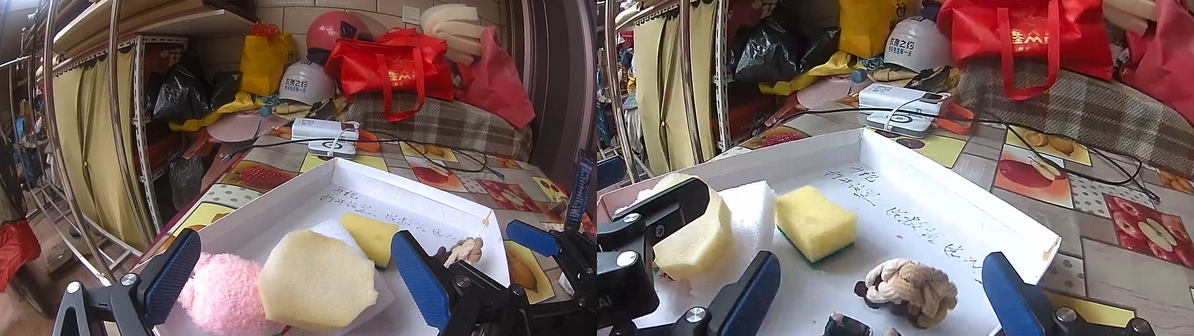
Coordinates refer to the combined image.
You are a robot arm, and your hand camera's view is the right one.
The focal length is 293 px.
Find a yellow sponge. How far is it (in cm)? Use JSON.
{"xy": [815, 221], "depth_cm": 19.8}
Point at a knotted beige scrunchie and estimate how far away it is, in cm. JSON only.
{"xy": [913, 290], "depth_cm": 14.0}
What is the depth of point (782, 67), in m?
0.828
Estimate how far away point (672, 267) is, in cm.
12.5
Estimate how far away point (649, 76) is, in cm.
106.7
